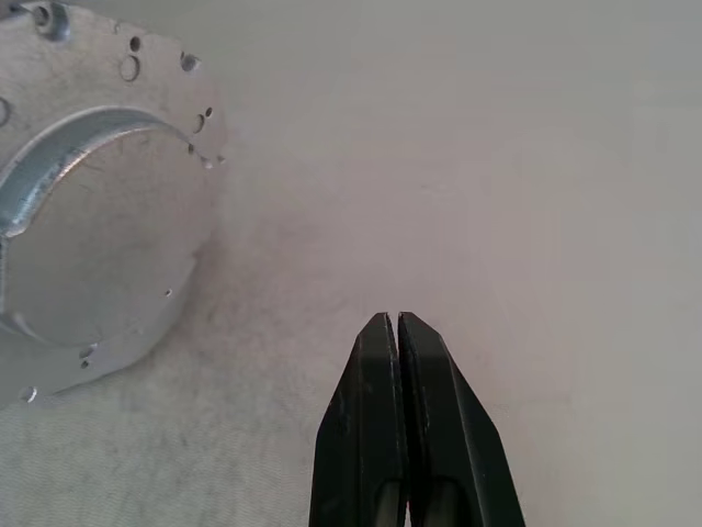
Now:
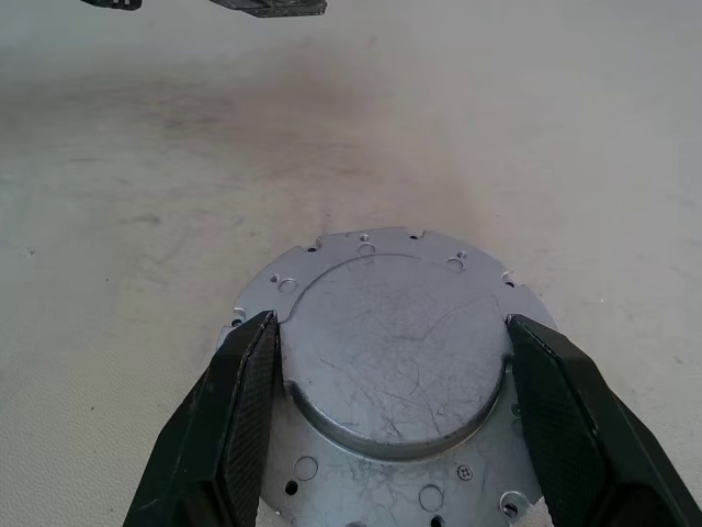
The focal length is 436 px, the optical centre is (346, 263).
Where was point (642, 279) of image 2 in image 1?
[301, 159]
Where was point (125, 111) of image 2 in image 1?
out of view
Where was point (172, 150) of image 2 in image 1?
out of view
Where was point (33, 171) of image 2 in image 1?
out of view
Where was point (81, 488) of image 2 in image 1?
out of view
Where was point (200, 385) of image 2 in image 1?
on the gripper
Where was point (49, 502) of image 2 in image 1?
out of view
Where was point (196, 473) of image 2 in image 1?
on the gripper
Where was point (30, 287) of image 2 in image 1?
out of view
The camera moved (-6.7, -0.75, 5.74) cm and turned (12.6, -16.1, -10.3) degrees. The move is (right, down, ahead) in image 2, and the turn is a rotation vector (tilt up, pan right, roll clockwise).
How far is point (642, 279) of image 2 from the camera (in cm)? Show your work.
Match in image 1: (301, 159)
Lens distortion: small
Corrected for the turn = (301, 159) rotated by (-12.6, 16.1, 10.3) degrees = (435, 261)
Parallax in x = 435 - 642 = -207 px
Pixels from centre = 435 - 346 = 89 px
Depth = (focal length · move right - pixels from centre · move ahead) / parallax = (436 · (-6.7) - 89 · 5.74) / (-207) = (-2921.2 - 510.86) / (-207) = -3432.06 / (-207) = 16.6 cm
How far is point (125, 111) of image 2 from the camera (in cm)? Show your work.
Match in image 1: out of view, so can't triangulate
Depth by eye ≈ 22.7 cm
